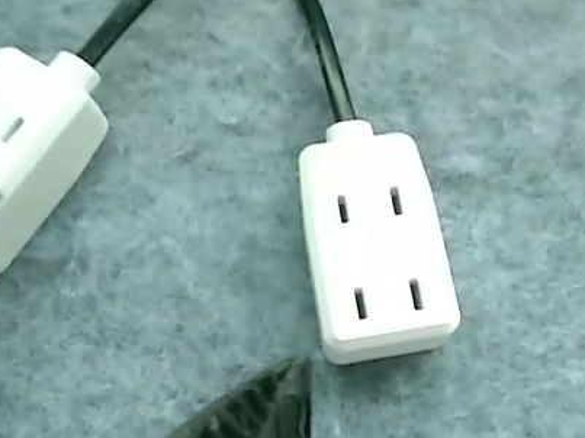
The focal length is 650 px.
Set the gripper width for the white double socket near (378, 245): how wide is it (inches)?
approximately 1.2 inches
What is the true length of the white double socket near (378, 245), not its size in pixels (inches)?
approximately 2.3 inches
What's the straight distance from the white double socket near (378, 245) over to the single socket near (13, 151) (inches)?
approximately 3.3 inches
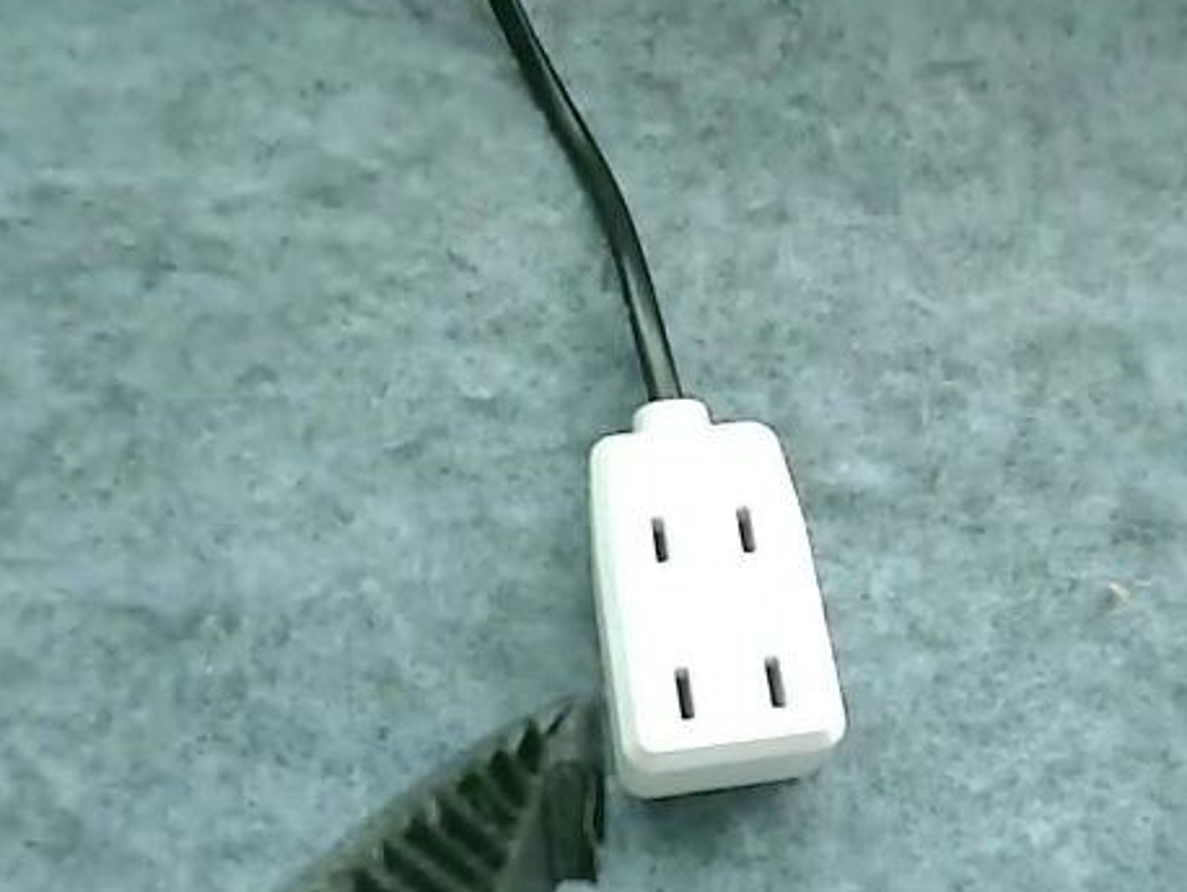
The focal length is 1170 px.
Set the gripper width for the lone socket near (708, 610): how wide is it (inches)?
approximately 1.2 inches
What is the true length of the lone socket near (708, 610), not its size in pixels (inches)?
approximately 2.2 inches
